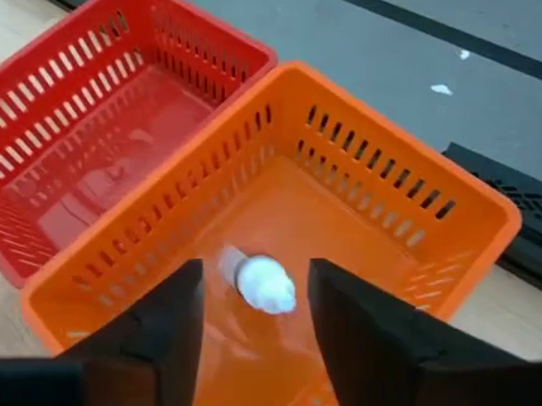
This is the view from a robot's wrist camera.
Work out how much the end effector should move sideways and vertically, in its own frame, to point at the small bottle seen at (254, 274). 0.6 cm right and 3.3 cm down
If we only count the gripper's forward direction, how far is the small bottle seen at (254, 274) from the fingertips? 5.7 cm
